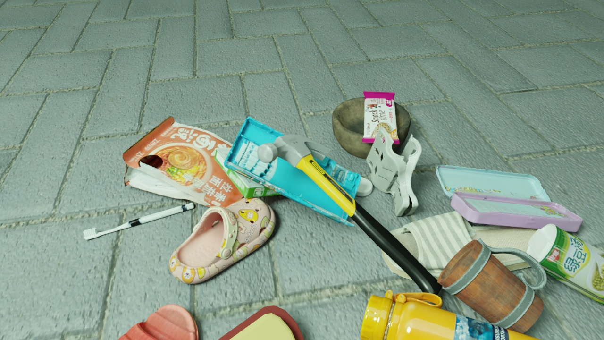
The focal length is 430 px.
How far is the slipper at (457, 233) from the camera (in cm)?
68.3
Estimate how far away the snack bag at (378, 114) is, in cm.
87.7
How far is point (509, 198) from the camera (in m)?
0.72
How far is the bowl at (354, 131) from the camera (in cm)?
91.5
